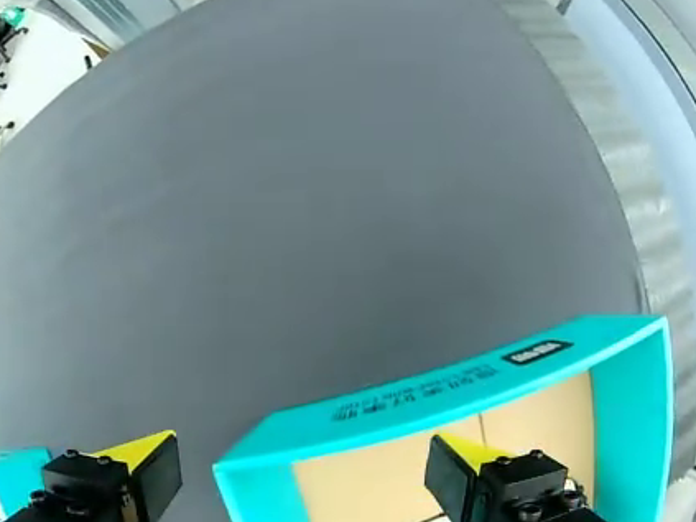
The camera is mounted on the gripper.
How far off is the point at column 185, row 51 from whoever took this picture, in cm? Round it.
43
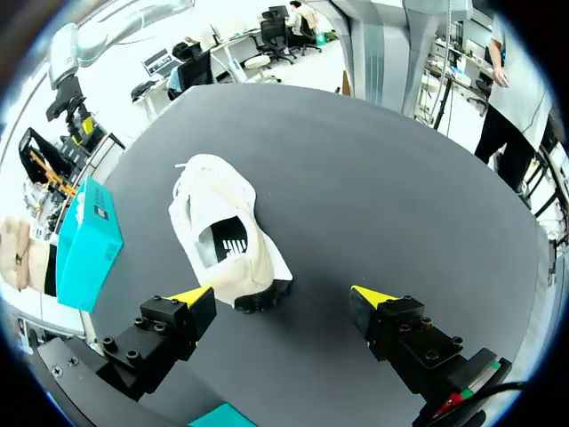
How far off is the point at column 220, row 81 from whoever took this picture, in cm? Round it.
245
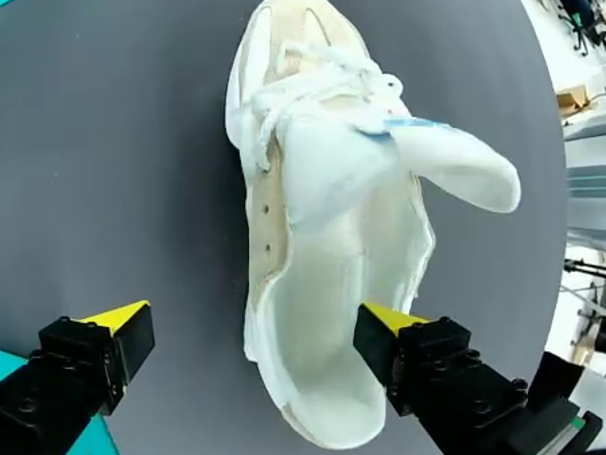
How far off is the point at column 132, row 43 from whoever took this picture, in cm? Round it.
17
